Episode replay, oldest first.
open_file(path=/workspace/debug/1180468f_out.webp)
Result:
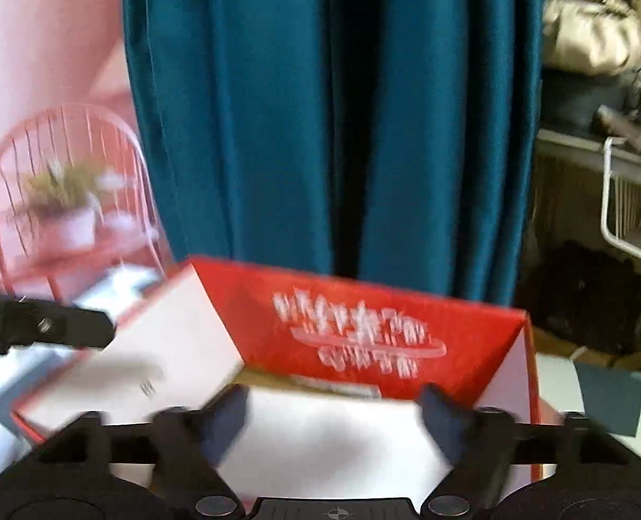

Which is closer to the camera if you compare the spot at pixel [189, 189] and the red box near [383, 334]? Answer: red box near [383, 334]
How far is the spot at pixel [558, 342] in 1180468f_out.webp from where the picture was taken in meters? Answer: 0.630
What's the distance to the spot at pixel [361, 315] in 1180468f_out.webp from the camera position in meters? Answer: 0.318
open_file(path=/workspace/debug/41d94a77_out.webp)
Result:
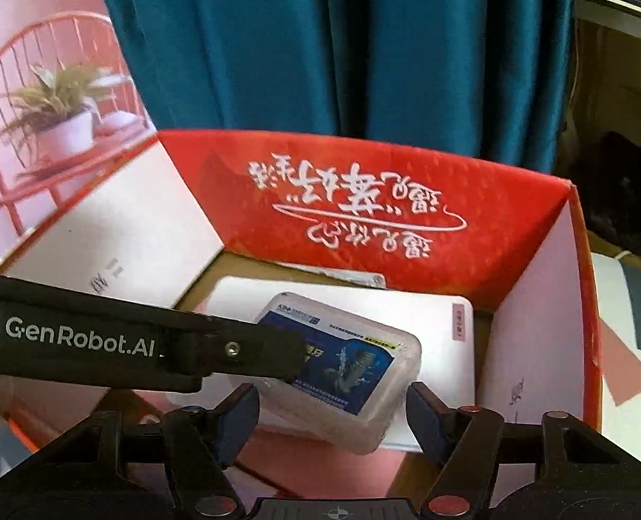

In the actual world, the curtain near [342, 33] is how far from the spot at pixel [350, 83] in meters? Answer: 0.055
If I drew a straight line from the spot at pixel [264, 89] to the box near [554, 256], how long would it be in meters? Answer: 0.317
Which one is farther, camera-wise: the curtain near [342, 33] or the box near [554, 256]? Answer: curtain
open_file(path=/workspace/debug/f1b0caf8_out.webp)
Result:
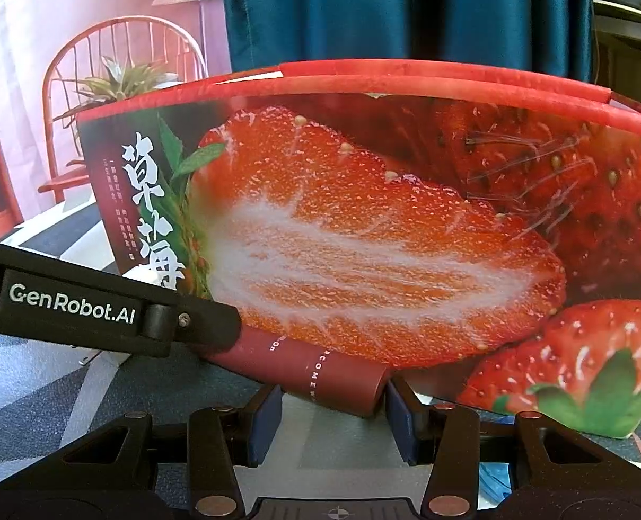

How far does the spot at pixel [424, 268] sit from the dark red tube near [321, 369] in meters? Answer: 0.059
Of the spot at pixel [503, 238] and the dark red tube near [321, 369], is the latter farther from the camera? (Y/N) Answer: Y
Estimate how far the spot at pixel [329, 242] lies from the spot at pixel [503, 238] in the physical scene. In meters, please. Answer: 0.062
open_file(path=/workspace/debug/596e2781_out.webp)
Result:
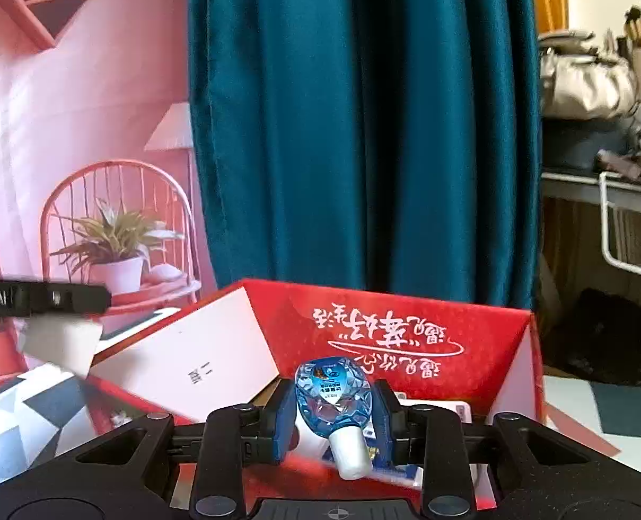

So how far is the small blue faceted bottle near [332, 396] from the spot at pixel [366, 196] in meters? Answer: 0.399
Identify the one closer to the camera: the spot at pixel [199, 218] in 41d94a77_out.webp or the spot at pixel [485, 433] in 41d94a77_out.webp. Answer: spot at pixel [485, 433] in 41d94a77_out.webp
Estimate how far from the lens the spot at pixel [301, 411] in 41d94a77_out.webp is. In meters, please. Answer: 0.135
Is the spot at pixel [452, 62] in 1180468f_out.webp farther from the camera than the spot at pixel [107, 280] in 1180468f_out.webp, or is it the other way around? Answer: spot at pixel [107, 280] in 1180468f_out.webp
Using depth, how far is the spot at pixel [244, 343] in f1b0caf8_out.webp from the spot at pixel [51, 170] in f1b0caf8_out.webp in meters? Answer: 0.888
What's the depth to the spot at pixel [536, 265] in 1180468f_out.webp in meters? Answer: 0.794
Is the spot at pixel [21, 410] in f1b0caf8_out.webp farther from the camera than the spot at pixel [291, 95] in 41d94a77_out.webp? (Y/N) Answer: N
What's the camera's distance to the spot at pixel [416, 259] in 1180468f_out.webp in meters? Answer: 0.445
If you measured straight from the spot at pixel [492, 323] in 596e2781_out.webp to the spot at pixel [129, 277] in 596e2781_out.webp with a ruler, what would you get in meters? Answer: 0.885
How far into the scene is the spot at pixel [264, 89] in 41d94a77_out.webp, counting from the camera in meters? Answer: 0.379
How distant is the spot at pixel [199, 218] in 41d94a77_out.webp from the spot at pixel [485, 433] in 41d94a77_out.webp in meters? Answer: 0.289
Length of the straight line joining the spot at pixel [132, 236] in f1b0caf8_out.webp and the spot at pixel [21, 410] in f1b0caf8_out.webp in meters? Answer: 0.121
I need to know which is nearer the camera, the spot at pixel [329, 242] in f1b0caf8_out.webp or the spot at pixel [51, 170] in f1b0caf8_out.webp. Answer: spot at pixel [329, 242] in f1b0caf8_out.webp
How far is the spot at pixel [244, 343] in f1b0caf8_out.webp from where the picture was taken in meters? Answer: 0.173
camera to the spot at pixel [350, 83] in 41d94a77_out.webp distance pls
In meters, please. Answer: 0.369
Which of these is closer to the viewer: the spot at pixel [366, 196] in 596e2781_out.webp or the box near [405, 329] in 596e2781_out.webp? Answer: box near [405, 329] in 596e2781_out.webp
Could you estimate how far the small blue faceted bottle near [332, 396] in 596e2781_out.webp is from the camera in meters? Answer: 0.130
